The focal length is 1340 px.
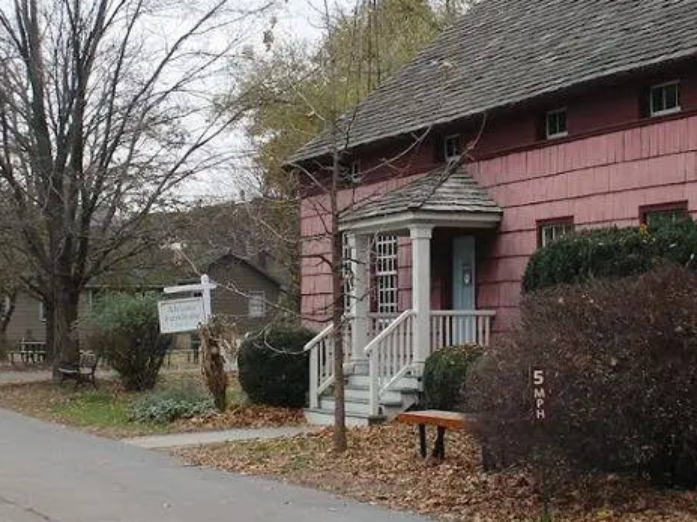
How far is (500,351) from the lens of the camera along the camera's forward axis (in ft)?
40.4

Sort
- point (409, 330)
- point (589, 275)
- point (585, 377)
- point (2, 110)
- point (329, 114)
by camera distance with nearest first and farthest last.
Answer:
point (585, 377), point (589, 275), point (329, 114), point (409, 330), point (2, 110)

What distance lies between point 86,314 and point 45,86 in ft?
16.1

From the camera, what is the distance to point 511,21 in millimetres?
23205

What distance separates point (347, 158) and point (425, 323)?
21.4ft

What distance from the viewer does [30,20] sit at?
28.5 meters

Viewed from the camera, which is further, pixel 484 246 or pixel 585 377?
pixel 484 246

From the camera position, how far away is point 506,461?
11.9 meters

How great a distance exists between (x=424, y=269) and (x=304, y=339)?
3194 millimetres

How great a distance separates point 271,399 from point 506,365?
10.4 metres

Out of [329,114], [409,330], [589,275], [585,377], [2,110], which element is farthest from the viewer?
[2,110]

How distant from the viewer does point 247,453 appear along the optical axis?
672 inches

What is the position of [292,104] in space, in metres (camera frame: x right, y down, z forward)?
(-1.33, -3.71, 31.70)

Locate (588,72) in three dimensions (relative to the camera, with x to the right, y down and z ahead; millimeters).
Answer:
(3171, -2494, 17653)

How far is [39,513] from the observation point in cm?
1244

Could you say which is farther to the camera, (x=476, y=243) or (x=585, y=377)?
(x=476, y=243)

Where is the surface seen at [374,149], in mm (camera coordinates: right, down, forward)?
(468, -1993, 23881)

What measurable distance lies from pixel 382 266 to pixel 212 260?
2575 cm

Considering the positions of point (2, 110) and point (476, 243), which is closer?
point (476, 243)

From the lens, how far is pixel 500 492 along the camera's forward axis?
12679 millimetres

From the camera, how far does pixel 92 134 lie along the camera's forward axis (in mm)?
28821

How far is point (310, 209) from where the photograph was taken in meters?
26.4

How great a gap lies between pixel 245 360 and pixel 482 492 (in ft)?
32.1
